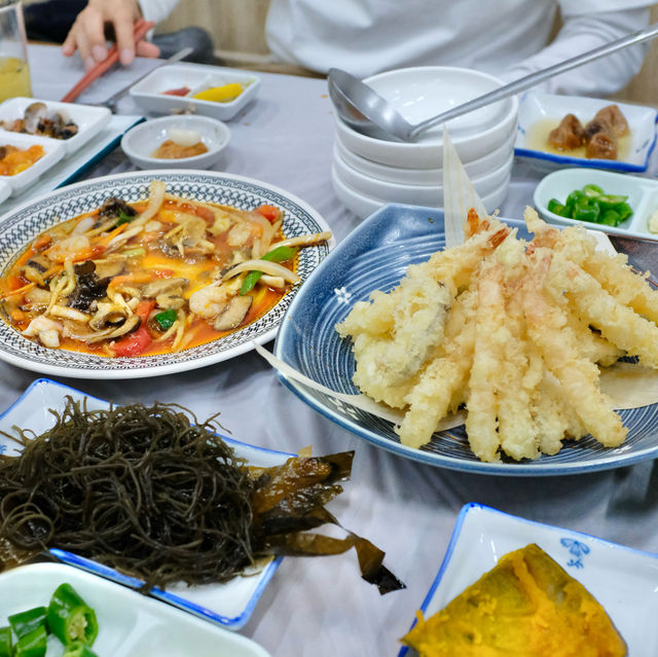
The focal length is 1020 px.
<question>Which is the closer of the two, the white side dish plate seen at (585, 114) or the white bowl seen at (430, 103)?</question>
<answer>the white bowl</answer>
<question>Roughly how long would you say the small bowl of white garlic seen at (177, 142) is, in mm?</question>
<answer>approx. 91 millimeters</answer>
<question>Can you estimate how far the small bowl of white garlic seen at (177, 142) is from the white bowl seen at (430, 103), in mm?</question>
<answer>approx. 228 millimeters</answer>
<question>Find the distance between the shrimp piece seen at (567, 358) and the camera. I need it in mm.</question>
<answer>approx. 544 millimeters</answer>
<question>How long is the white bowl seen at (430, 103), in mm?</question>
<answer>approx. 128 millimeters</answer>
